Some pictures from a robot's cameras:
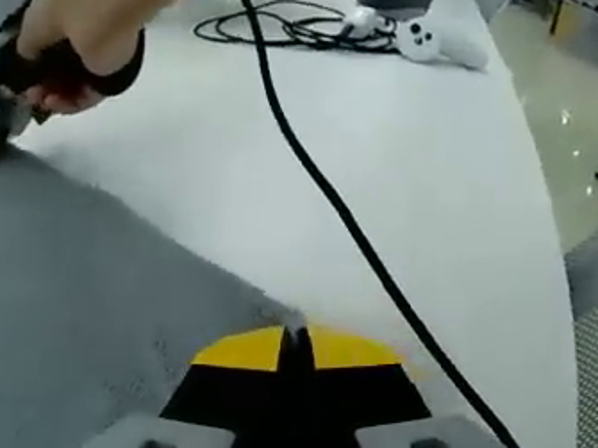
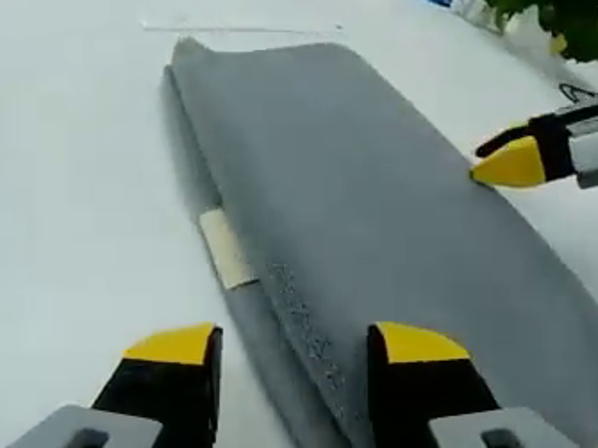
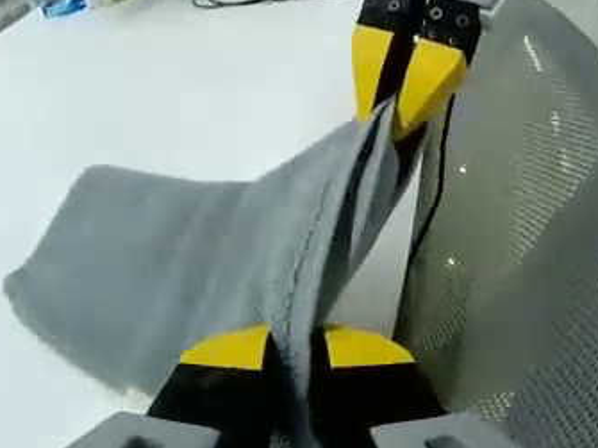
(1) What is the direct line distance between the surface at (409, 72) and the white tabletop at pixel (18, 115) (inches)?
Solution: roughly 23.4 inches
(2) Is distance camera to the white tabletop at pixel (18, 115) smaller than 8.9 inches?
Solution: No.
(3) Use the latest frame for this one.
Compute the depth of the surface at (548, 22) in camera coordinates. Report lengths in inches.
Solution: It's roughly 9.0 inches from the lens.
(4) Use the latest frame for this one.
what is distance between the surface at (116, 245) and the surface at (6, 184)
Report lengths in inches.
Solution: It comes to 9.2 inches.
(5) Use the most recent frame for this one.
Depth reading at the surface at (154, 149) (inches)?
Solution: Somewhere near 15.0 inches.
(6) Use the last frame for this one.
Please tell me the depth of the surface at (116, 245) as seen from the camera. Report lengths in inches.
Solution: 11.6 inches, roughly.
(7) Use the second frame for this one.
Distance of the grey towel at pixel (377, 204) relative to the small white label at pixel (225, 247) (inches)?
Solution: ~3.1 inches
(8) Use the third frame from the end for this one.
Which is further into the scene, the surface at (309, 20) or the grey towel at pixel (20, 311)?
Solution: It's the surface at (309, 20).
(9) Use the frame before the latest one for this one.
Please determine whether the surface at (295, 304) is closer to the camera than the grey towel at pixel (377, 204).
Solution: Yes.
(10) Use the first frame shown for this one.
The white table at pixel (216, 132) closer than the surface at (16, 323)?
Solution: No.
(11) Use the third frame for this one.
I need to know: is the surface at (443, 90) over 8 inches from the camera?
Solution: No.
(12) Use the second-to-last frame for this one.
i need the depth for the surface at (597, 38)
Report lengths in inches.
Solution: Maybe 19.1 inches.
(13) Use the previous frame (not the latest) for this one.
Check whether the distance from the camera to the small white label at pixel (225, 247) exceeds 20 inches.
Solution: No.
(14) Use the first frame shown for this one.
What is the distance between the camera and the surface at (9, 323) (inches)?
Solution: That's 5.9 inches.
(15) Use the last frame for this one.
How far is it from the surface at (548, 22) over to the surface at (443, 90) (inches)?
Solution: Just about 7.7 inches.
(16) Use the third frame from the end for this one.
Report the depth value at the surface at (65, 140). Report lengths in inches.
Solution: It's about 10.6 inches away.
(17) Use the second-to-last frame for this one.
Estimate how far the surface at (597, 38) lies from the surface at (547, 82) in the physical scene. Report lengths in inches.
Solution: Estimated: 5.9 inches.
